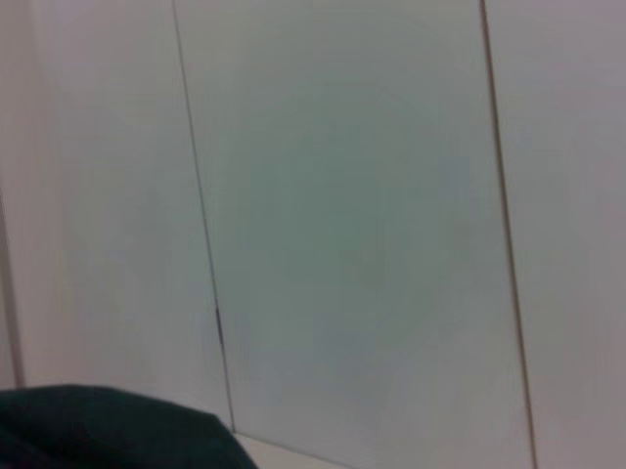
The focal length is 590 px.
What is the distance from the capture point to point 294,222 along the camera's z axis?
50.6cm

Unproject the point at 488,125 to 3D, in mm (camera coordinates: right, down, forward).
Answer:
(106, -70, 373)

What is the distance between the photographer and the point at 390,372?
45.7 cm

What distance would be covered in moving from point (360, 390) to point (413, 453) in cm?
6.2

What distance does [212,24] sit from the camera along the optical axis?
21.79 inches

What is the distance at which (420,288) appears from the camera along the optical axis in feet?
1.394

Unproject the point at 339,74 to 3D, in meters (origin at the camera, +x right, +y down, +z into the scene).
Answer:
(0.015, -0.124, 0.451)

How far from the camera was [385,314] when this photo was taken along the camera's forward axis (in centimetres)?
45.1

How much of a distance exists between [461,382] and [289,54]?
28.9 cm

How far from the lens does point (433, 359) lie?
426mm

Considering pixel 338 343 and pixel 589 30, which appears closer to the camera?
pixel 589 30

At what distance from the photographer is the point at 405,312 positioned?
437mm

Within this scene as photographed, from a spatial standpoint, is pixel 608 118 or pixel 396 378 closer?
pixel 608 118

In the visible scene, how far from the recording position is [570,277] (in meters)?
0.351

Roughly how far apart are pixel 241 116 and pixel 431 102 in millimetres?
205

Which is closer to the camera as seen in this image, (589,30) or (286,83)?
(589,30)

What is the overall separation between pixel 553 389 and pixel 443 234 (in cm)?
11.8

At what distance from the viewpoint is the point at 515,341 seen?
380 mm

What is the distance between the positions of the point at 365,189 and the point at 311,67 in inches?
4.27

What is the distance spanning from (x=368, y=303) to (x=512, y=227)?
0.442 ft

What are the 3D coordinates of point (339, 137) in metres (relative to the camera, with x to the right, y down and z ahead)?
(0.016, -0.078, 0.459)
